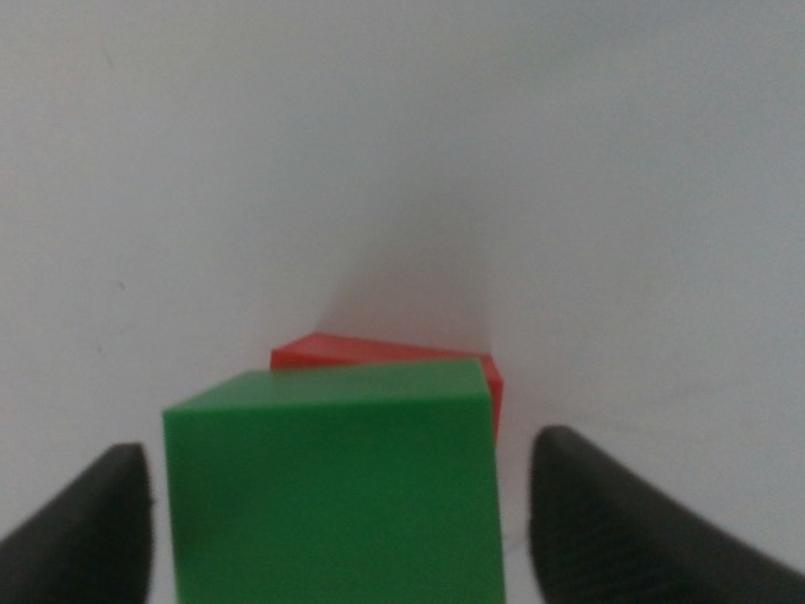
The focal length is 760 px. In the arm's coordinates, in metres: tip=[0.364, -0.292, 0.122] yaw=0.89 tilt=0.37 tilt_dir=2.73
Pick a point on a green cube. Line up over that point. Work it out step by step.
Green cube: at (334, 491)
Where the gripper would land: (347, 499)
Offset right in the image ~ -0.001 m
Offset up in the image ~ 0.004 m
Image right, in the arm's axes = (cos(yaw), sin(yaw)) = (cos(0.89), sin(0.89)) = (0.629, 0.777)
Image up, in the arm's axes = (-sin(yaw), cos(yaw)) = (-0.777, 0.629)
Move = offset right * image right + offset up * image up = -0.001 * (0.629, 0.777) + 0.004 * (-0.777, 0.629) = (-0.004, 0.002) m
New position = tip + move = (0.364, -0.292) + (-0.004, 0.002) = (0.360, -0.290) m
Length of the move = sqrt((-0.004)**2 + 0.002**2) = 0.004 m
Lined up to begin with (within 0.02 m)? 0.004 < 0.02, so yes
